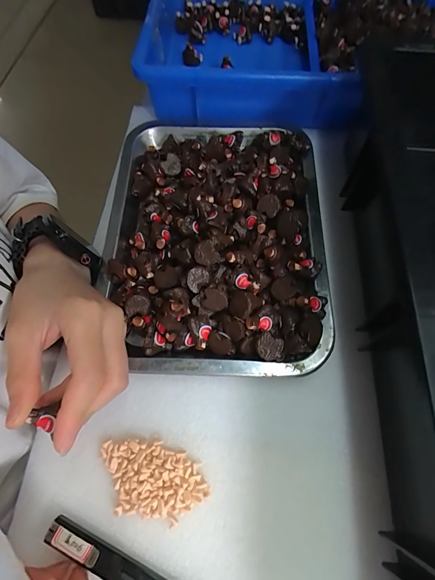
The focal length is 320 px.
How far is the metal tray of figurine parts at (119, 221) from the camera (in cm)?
27.7
